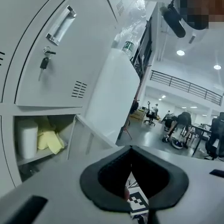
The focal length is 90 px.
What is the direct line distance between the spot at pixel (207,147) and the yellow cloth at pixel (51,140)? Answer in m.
2.312
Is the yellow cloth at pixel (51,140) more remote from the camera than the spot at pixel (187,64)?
no
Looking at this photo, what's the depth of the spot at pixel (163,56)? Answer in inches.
167.2
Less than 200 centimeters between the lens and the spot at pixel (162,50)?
no
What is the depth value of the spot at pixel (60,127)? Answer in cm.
48.7
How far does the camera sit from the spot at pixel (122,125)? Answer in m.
0.868
